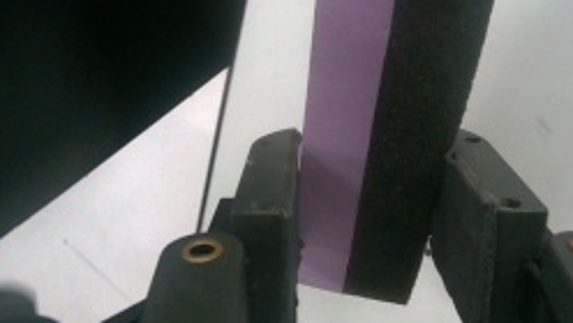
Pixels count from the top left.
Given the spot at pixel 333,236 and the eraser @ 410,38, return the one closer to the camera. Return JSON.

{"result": "eraser @ 410,38"}

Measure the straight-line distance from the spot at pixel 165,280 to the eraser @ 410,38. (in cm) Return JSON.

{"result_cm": 5.3}

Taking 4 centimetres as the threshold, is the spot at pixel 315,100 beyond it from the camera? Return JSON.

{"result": true}

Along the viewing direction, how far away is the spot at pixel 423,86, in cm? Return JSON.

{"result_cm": 8.5}

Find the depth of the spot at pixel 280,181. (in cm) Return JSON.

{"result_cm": 8.6}

